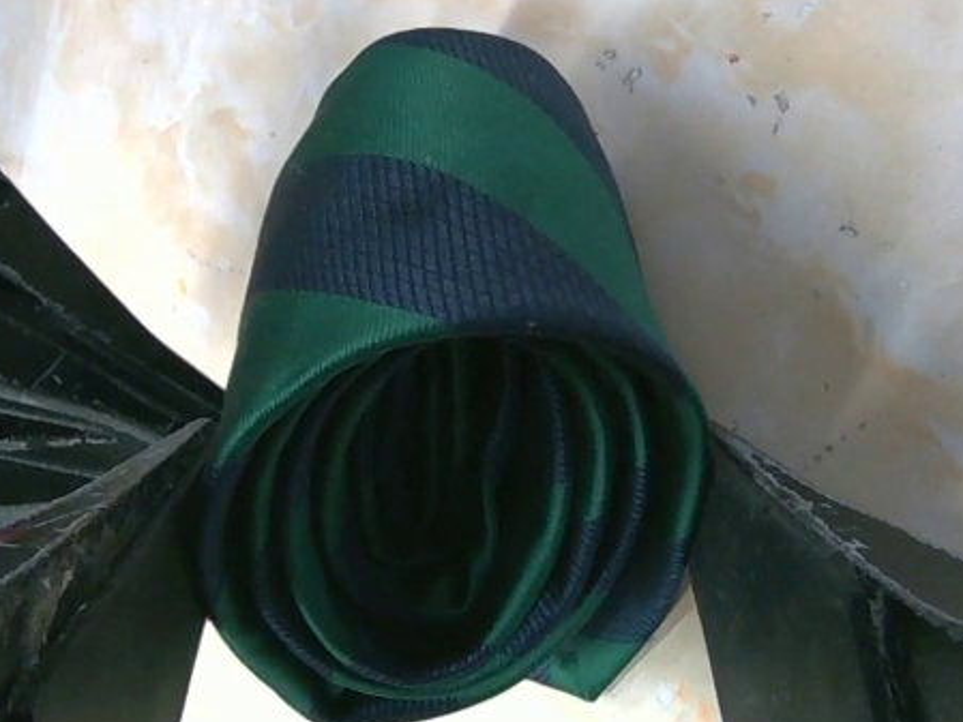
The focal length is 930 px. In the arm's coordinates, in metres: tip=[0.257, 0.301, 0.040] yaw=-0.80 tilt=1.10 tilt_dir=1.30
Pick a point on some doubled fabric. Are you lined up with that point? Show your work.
Doubled fabric: at (455, 483)
Spot straight below the gripper: (454, 440)
Error right in the image ~ 0.011 m
Error up in the image ~ -0.004 m
Image right, in the arm's axes = (cos(yaw), sin(yaw)) = (cos(-0.80), sin(-0.80)) = (0.697, -0.717)
Image up, in the arm's axes = (-sin(yaw), cos(yaw)) = (0.717, 0.697)
Move = error right * image right + error up * image up = 0.011 * (0.697, -0.717) + (-0.004) * (0.717, 0.697) = (0.005, -0.011) m
Goal = tip + move = (0.257, 0.301) + (0.005, -0.011) = (0.262, 0.290) m
Distance to move = sqrt(0.005**2 + (-0.011)**2) = 0.012 m
Lined up (within 0.02 m)? 0.012 < 0.02, so yes
